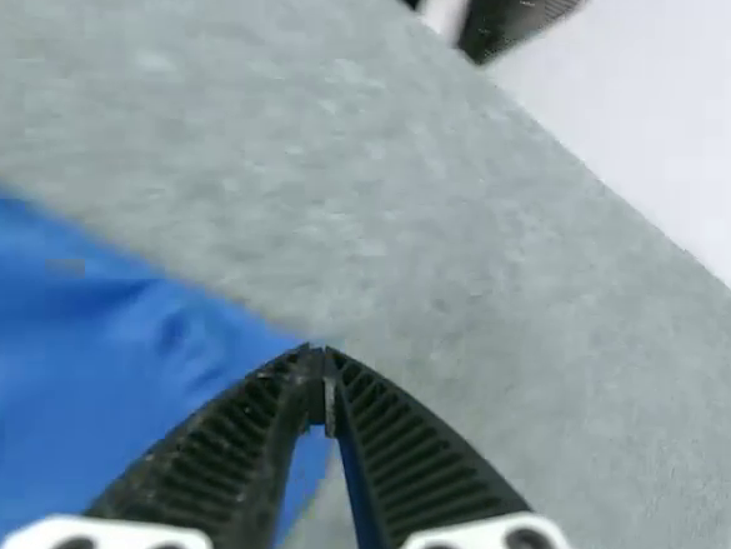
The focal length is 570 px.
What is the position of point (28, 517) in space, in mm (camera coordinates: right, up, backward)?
(-122, -88, -204)

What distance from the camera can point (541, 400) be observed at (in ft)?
1.026

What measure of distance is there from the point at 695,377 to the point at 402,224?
0.750 feet

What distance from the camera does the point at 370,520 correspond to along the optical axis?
0.293 ft

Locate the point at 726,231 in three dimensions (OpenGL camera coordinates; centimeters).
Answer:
(27.7, 3.3, -44.1)

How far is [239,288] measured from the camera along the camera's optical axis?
0.246 meters

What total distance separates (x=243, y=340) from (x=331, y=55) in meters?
0.144

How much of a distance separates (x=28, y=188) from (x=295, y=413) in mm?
161

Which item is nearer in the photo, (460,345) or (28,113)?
(28,113)

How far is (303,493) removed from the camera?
0.246m

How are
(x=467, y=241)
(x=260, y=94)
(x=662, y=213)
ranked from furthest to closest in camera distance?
1. (x=662, y=213)
2. (x=467, y=241)
3. (x=260, y=94)

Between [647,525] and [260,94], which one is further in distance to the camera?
[647,525]

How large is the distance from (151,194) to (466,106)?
172 millimetres

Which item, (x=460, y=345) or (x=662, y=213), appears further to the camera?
(x=662, y=213)

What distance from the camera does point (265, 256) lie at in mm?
252

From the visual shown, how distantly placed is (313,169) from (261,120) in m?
0.032

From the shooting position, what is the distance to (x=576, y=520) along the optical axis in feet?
1.034

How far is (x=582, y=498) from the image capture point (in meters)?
0.318

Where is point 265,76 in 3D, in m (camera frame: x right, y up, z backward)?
(-0.046, 0.091, -0.260)

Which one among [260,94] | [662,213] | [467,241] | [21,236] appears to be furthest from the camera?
[662,213]

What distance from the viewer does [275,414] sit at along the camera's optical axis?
108mm

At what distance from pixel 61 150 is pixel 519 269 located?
22.9cm

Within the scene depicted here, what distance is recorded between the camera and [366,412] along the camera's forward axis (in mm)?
109
